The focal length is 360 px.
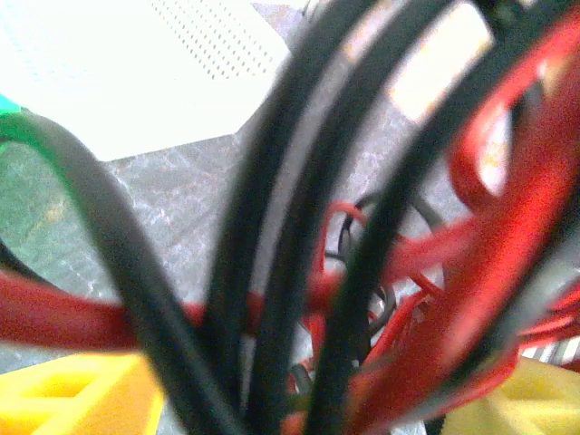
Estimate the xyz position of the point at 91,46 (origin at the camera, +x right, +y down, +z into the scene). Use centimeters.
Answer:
(-22.5, -19.9, 41.0)

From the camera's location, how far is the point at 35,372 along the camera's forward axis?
7.1 cm

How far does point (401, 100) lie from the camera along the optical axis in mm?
697

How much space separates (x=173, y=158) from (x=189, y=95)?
0.359ft

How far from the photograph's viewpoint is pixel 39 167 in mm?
306

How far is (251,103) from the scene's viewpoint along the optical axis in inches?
14.25

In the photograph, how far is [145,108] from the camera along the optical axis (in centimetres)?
25.9

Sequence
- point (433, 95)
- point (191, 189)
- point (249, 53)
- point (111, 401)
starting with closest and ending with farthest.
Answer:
point (111, 401) < point (191, 189) < point (249, 53) < point (433, 95)

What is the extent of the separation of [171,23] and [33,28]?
15.7 centimetres

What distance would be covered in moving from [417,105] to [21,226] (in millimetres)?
650

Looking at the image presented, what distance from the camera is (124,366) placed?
0.07 metres

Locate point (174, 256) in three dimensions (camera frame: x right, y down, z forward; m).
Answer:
(-0.096, 0.033, 0.308)

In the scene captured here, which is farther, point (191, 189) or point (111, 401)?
point (191, 189)

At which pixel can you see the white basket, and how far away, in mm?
(136, 63), 422 mm

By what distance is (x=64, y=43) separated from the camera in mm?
396

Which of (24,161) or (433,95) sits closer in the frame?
(24,161)

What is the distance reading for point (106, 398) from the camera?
0.06m

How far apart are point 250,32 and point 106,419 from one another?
412 mm
